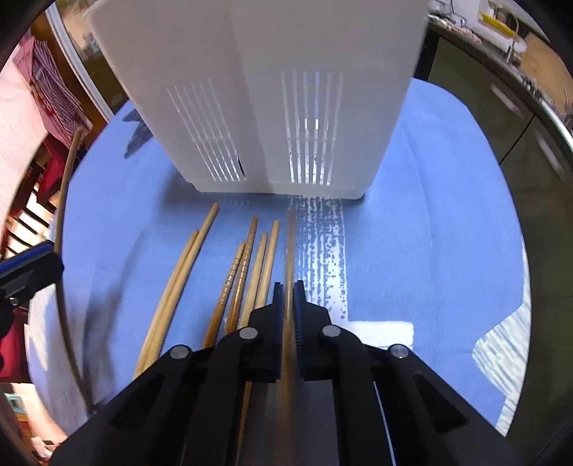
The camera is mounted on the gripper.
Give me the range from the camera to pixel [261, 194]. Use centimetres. Looks like 16.0 centimetres.
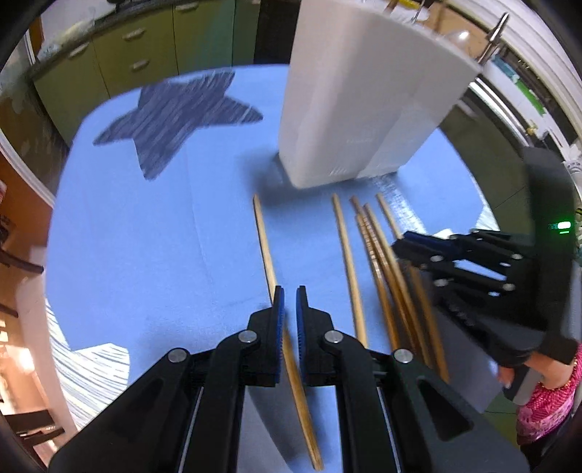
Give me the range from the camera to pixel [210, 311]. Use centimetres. Looks like 14.6 centimetres.
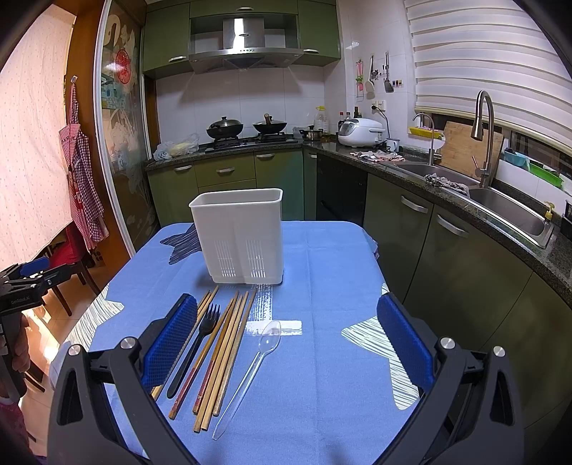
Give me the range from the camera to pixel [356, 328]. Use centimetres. Looks like 29.4 centimetres.
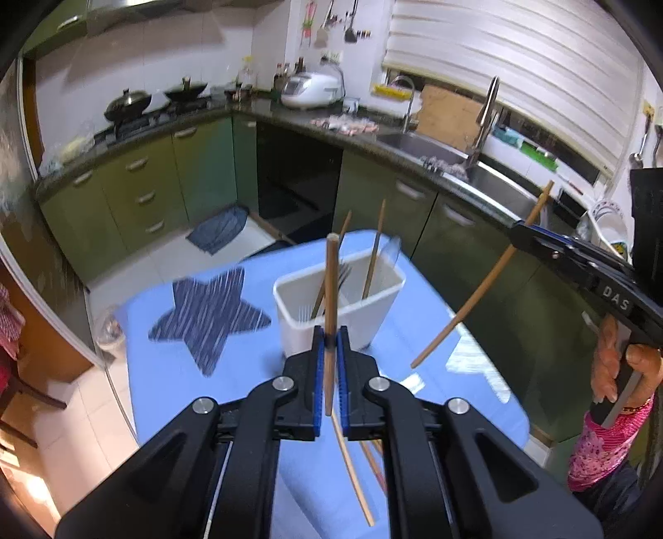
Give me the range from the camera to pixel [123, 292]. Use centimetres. Looks like 118.2 centimetres.
